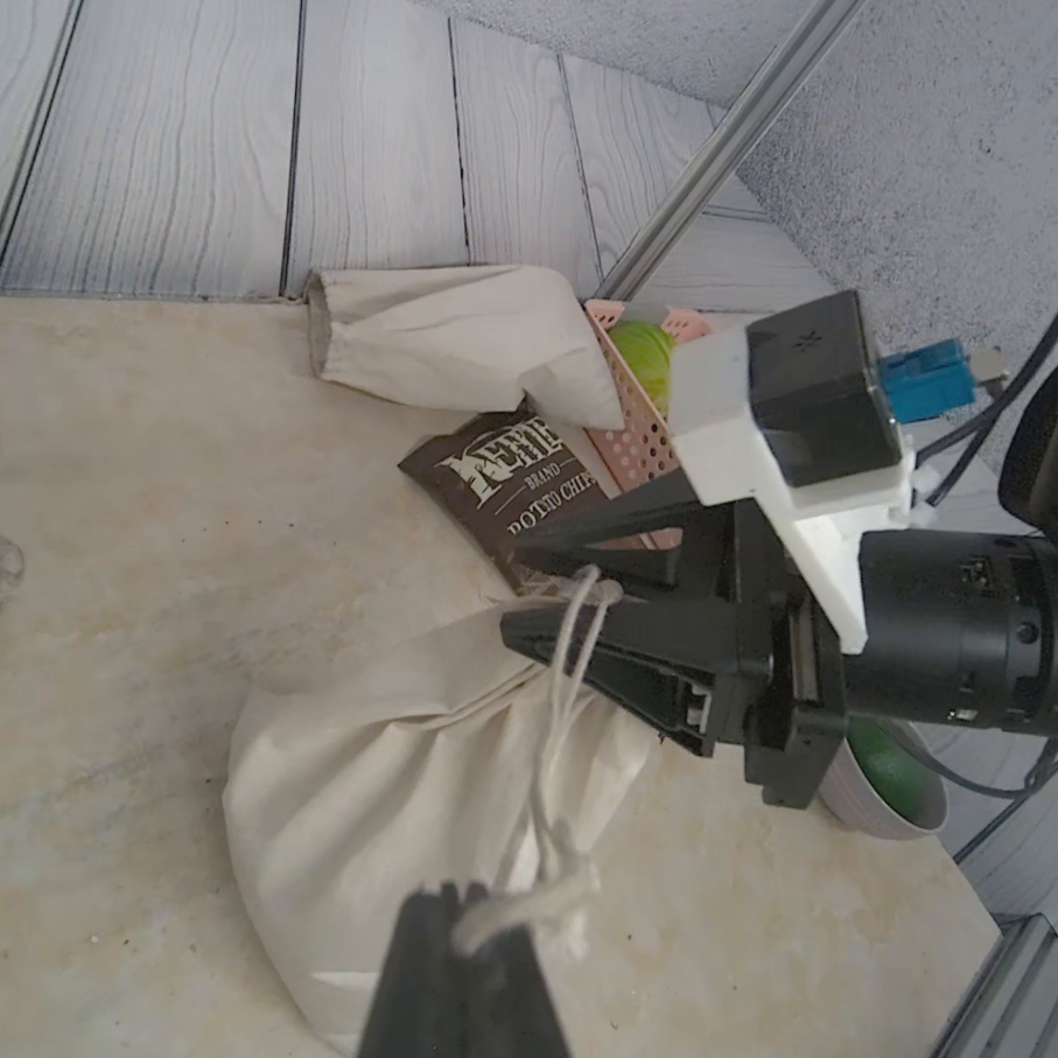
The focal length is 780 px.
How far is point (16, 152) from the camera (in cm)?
47.2
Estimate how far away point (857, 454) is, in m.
0.160
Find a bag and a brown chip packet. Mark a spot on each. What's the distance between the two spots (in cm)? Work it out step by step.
Bag: at (443, 338), depth ≈ 64.0 cm
Brown chip packet: at (505, 475), depth ≈ 62.8 cm
Offset across the image ≈ 11.5 cm
Depth offset = 64.0 - 62.8 = 1.2 cm
Straight-line distance = √(offset across the image² + depth offset²) = √(11.5² + 1.2²) = 11.6 cm
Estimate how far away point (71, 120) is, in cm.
47.9
